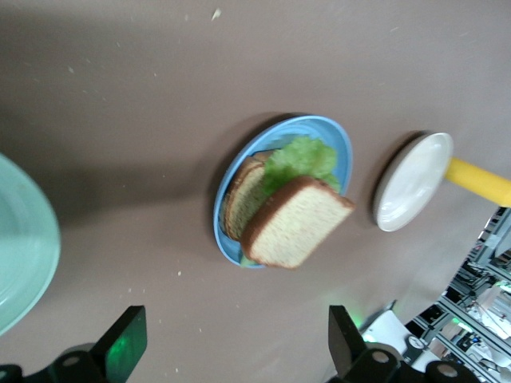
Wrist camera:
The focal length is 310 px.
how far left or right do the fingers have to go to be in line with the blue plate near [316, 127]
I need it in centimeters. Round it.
8 cm to the right
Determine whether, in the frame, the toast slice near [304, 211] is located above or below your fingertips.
above
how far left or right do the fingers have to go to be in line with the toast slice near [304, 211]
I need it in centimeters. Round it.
6 cm to the right
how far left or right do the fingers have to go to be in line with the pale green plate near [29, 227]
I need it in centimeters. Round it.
16 cm to the left
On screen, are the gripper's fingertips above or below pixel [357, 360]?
above
